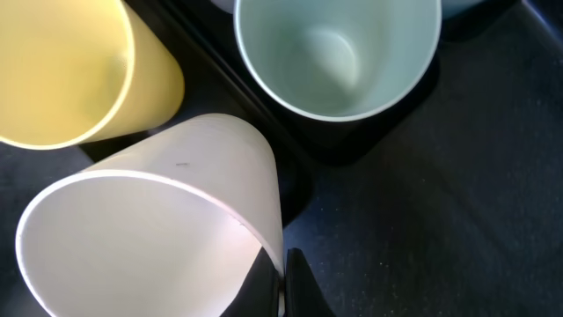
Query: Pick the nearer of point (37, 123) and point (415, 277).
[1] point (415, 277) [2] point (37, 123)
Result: 2
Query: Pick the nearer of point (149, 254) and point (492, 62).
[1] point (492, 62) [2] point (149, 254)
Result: 2
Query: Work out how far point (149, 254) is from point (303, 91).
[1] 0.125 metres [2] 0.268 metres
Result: 1
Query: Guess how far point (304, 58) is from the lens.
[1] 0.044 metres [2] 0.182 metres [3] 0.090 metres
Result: 2
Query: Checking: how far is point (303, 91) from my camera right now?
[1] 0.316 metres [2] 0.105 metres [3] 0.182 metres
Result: 3
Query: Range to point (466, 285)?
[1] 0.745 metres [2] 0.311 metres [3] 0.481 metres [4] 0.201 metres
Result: 4
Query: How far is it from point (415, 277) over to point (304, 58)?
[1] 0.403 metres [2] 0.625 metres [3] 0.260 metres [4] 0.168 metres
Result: 4
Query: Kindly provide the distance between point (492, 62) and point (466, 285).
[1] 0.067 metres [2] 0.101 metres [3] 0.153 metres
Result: 3
